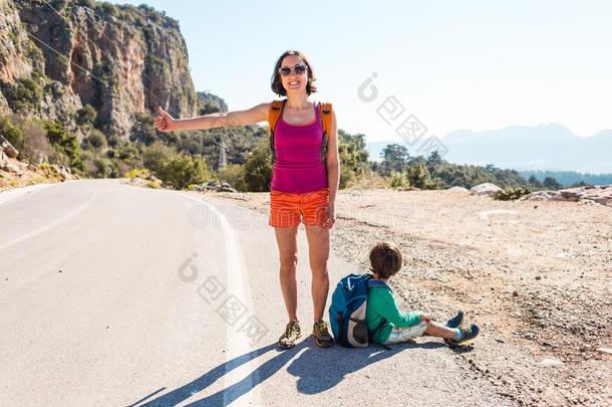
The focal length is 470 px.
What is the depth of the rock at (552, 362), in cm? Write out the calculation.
Edges: (538, 363), (563, 363)
Real size: about 18.9 cm
Size in pixels = 563 - 538 = 25 px
Depth = focal length * real size / size in pixels = 470 * 18.9 / 25 = 355.3 cm
